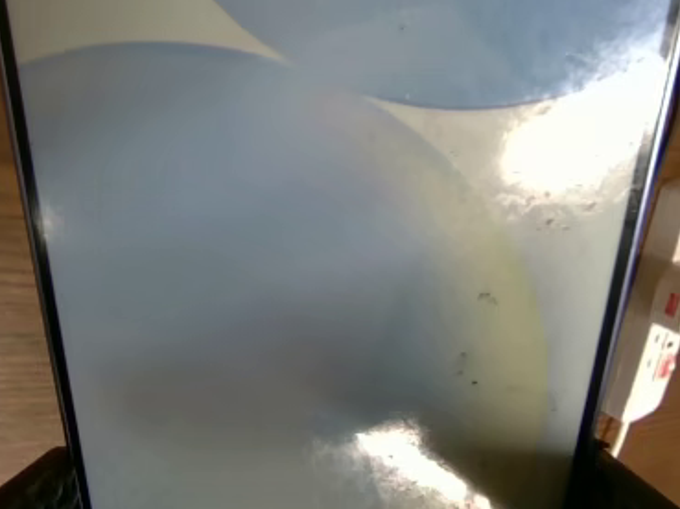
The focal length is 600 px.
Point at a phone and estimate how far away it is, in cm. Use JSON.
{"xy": [340, 122], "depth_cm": 7.3}
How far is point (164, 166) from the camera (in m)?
0.075
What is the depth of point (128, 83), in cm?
7.2
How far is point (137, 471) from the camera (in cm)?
9.1
